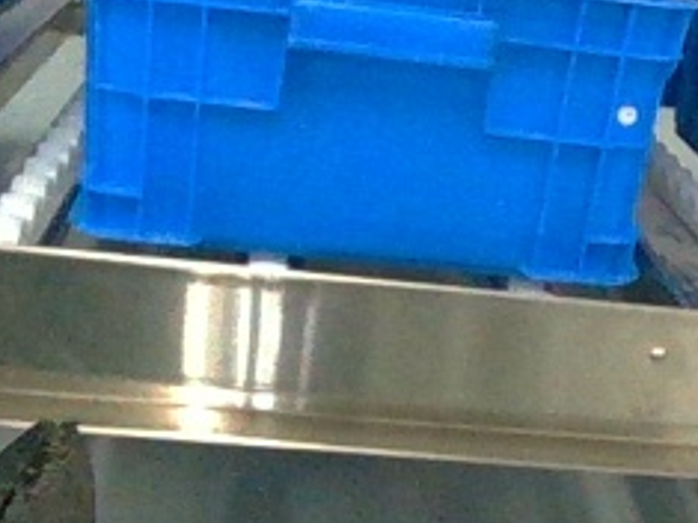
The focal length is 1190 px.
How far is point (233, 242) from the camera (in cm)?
64.5
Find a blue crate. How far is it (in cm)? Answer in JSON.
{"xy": [343, 75], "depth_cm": 61.4}
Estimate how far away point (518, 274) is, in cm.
67.4
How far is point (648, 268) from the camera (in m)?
0.709
